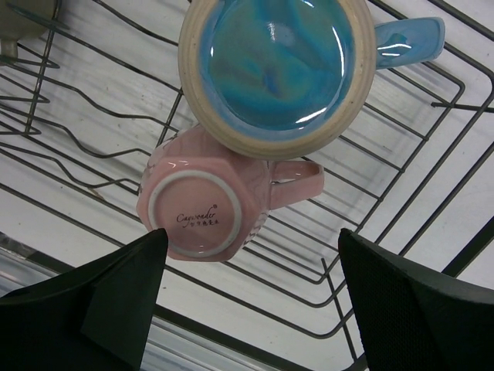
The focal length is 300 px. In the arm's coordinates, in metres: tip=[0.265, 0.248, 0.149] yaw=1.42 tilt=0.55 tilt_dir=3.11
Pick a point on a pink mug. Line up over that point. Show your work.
Pink mug: pixel (202, 209)
Going straight down, the gripper lands at: (250, 223)
Offset right in the picture ≈ -0.023 m
Offset up in the picture ≈ 0.008 m
Picture right, in the arm's axes = (cos(yaw), sin(yaw)) = (cos(1.42), sin(1.42)) = (0.150, 0.989)
Picture up, in the arm's axes = (-sin(yaw), cos(yaw)) = (-0.989, 0.150)
Move = offset right × picture right + offset up × picture up = -0.023 × (0.150, 0.989) + 0.008 × (-0.989, 0.150) = (-0.011, -0.022) m
Target = tip + move = (0.265, 0.248) + (-0.011, -0.022) = (0.254, 0.226) m
Length of the move = √((-0.011)² + (-0.022)²) = 0.025 m
Lined up already (within 0.02 m)? 0.025 ≥ 0.02, so no
